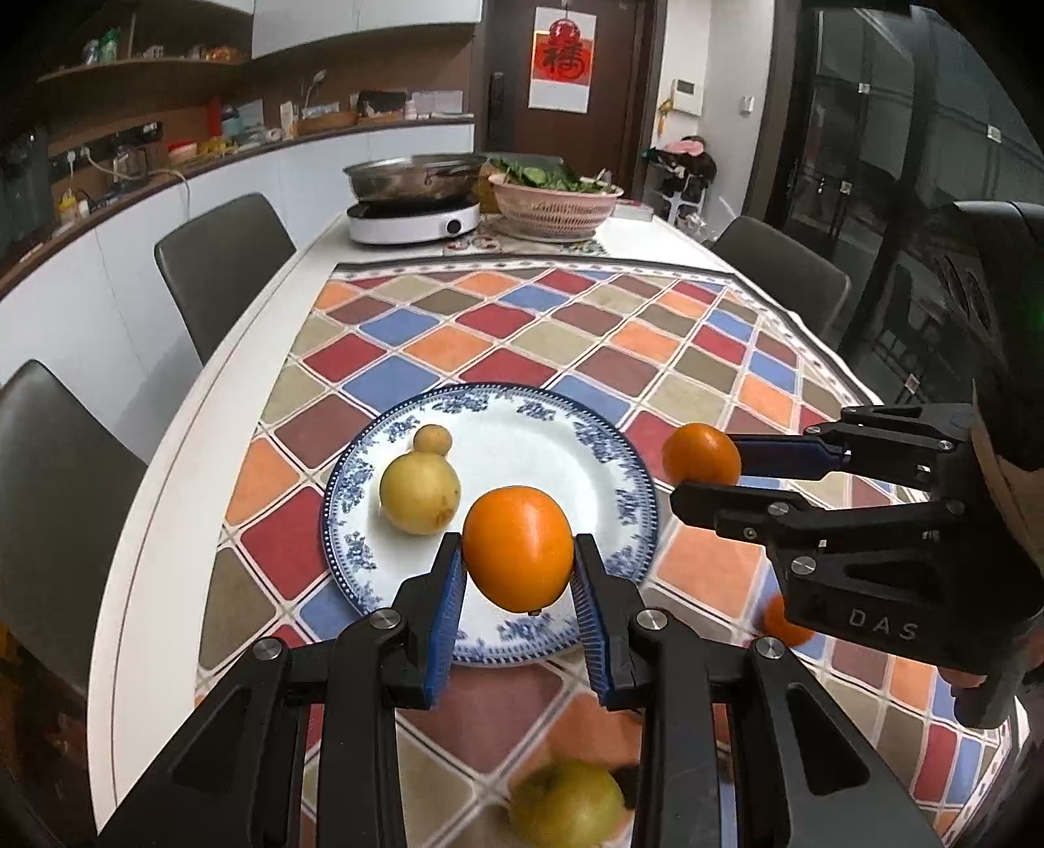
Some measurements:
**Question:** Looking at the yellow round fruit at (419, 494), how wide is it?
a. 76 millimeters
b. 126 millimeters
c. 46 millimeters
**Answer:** c

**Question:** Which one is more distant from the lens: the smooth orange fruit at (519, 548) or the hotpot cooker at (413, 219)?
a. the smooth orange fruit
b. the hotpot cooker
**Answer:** b

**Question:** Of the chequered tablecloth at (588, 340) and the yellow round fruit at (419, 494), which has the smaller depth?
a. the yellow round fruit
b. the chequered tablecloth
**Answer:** a

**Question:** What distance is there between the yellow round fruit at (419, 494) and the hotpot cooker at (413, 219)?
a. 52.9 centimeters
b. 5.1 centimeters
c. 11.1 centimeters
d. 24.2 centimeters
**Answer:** a

